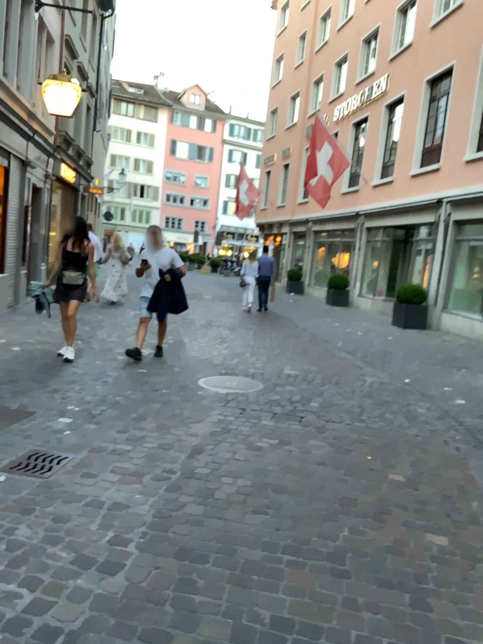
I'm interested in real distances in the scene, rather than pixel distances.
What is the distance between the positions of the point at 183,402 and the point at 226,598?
2832mm

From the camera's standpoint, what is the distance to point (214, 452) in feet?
12.1

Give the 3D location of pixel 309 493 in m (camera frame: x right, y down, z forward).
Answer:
(0.40, 1.05, 3.17)

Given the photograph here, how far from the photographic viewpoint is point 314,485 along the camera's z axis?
3285 millimetres

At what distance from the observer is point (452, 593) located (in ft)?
7.66

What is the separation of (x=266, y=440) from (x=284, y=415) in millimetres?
810

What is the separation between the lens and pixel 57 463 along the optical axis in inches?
129

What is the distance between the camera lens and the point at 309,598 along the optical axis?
7.13 feet

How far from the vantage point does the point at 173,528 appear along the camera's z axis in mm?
2609

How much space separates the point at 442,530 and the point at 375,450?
1.16 metres

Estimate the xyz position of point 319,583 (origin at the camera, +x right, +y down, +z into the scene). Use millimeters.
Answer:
(333, 1135, 2281)

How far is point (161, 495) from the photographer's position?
116 inches

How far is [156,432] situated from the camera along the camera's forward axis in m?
3.99

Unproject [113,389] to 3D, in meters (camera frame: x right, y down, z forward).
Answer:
(-1.18, 0.69, 4.99)

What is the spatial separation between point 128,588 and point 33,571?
15.8 inches

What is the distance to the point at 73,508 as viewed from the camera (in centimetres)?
272
